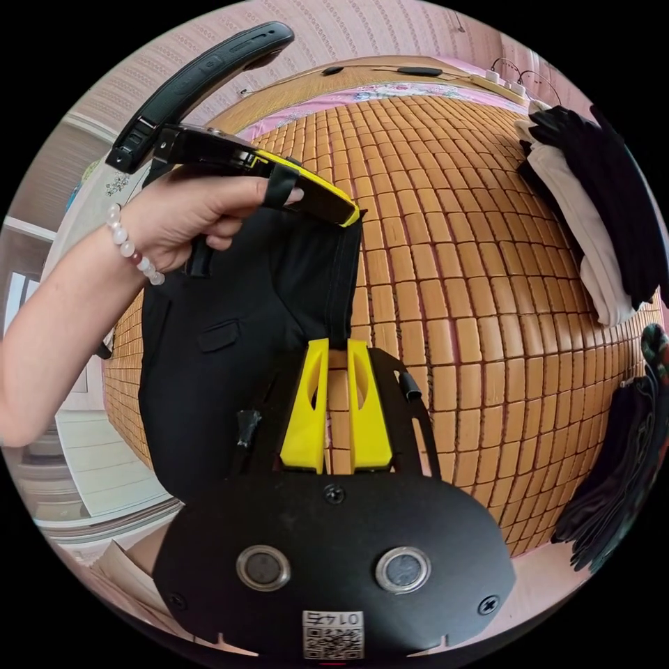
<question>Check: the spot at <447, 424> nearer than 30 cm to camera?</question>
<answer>Yes.</answer>
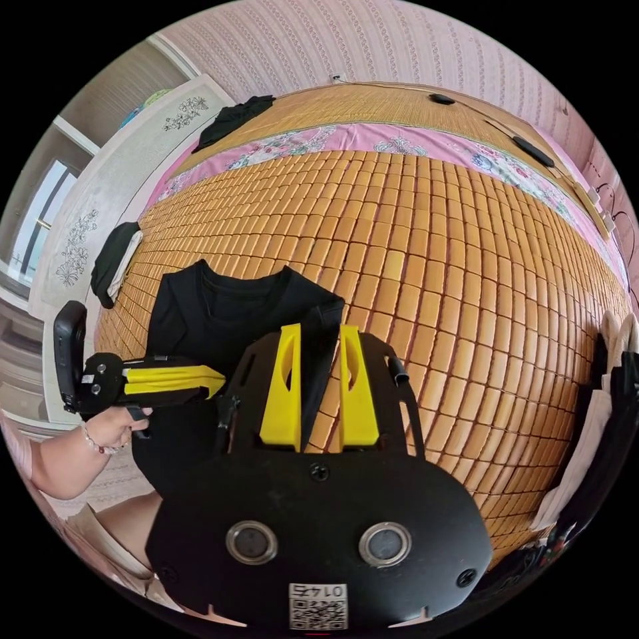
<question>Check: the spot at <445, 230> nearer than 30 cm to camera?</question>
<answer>Yes.</answer>
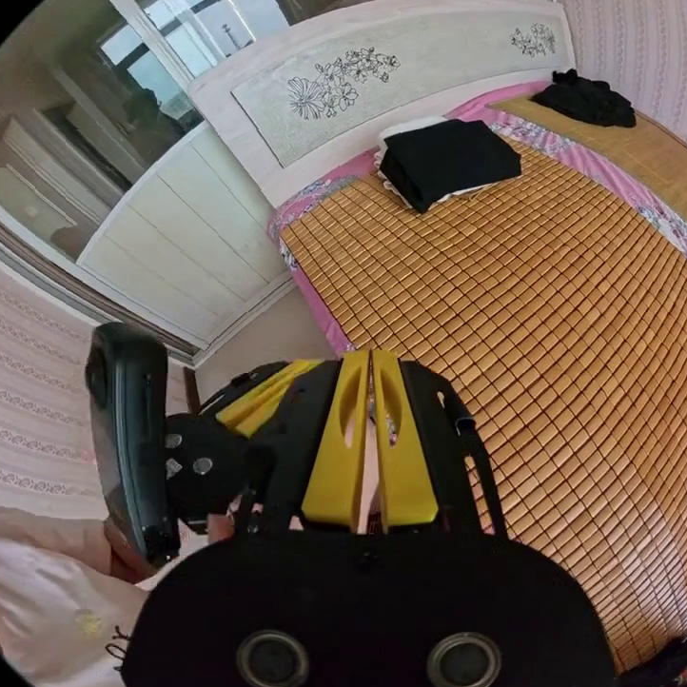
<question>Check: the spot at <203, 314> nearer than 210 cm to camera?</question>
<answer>Yes.</answer>
